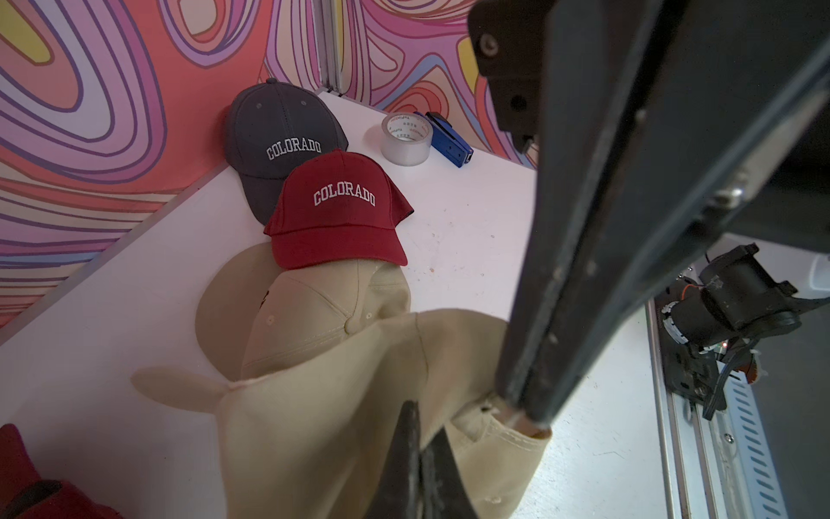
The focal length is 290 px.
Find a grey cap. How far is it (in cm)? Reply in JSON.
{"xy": [278, 134], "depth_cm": 42.7}
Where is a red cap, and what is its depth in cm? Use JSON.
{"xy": [342, 211], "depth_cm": 36.0}
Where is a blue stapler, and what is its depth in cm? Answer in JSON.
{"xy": [448, 139], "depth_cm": 57.2}
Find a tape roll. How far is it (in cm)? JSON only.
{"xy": [404, 139], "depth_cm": 56.8}
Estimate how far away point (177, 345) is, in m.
0.33
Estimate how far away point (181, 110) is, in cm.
43.2
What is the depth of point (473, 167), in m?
0.58
